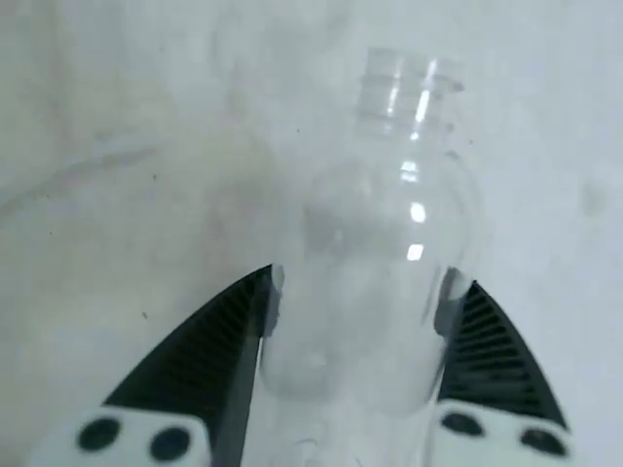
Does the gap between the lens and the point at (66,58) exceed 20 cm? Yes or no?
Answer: no
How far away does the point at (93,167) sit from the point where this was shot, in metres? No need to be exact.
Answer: approx. 0.13 m
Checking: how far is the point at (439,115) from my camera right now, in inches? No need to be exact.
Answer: approx. 5 in
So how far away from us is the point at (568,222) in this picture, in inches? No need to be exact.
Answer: approx. 6 in
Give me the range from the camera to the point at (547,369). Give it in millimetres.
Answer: approx. 161 mm
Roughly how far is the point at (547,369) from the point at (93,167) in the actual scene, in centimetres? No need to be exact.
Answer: approx. 17 cm
